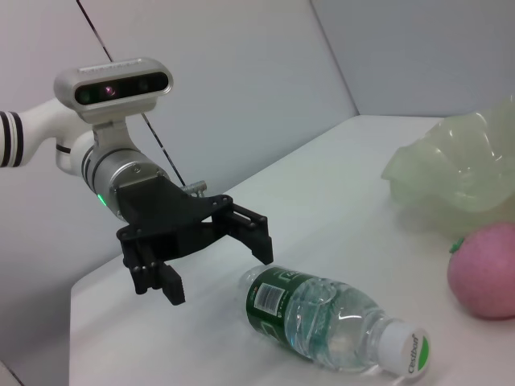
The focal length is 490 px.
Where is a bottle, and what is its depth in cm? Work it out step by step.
Pixel: (322, 317)
Edge pixels: (317, 363), (349, 285)
Size in the image = √((349 − 317)² + (363 − 285)²) = 84 px
Actual size ≈ 6.0 cm
Depth = focal length × actual size ÷ size in the image = 490 × 6.0 ÷ 84 = 35.0 cm
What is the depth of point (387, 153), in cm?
69.1
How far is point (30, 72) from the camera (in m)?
0.763
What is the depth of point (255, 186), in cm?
81.7
